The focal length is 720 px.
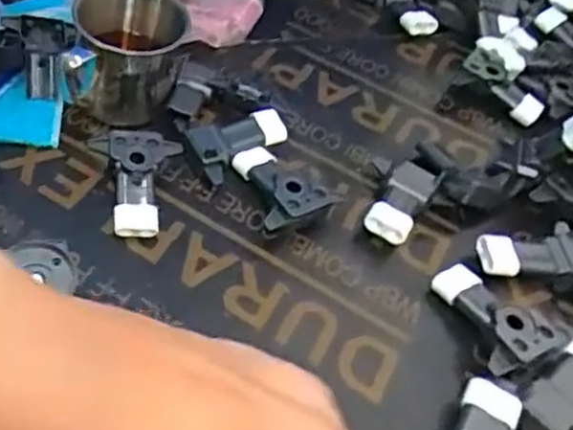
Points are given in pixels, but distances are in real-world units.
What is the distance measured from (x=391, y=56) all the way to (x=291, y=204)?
226 mm

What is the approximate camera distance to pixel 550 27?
653 millimetres

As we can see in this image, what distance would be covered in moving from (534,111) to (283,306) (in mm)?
284

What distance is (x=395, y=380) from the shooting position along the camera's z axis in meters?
0.419

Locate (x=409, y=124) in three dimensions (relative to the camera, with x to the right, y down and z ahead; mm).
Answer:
(88, -69, 562)

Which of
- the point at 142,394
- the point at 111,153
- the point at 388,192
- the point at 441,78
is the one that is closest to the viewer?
the point at 142,394

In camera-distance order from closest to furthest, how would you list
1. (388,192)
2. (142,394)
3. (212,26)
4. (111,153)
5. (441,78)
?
(142,394) < (111,153) < (388,192) < (212,26) < (441,78)

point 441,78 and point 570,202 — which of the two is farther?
point 441,78

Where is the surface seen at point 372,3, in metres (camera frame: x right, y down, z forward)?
(0.074, -0.187, 0.652)

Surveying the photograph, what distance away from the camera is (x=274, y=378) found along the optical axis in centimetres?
24.4

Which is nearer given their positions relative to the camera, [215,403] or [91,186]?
[215,403]

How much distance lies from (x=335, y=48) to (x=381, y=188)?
154 mm

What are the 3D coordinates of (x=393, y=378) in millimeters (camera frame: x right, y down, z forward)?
(54, 87, 420)

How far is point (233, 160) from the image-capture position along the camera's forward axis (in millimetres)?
474

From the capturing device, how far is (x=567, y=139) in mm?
510

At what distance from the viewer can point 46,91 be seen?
0.477 m

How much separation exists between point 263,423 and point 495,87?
16.99 inches

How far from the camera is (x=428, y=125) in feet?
1.835

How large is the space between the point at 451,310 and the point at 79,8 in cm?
30.0

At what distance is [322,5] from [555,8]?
0.630ft

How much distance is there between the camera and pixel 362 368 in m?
0.420

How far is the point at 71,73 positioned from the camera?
0.432 metres
